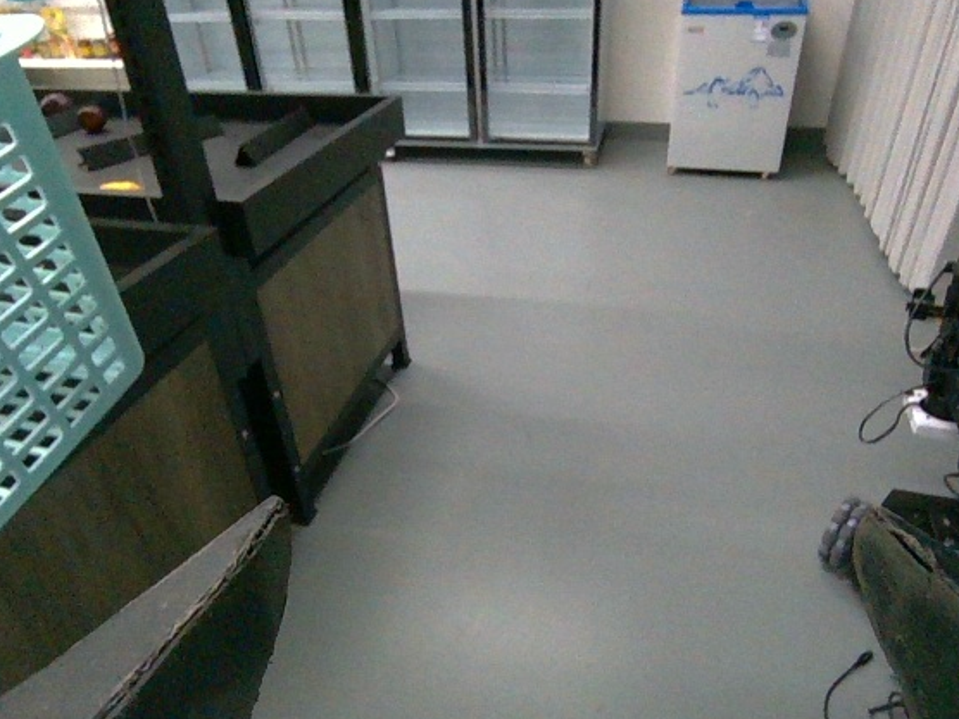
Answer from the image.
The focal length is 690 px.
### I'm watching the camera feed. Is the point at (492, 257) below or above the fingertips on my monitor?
above

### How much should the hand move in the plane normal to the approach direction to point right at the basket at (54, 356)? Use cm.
left 23.1 and down 8.7

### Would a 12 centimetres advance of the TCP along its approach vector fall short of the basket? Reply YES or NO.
YES

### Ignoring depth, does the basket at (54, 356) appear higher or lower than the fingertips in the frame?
higher

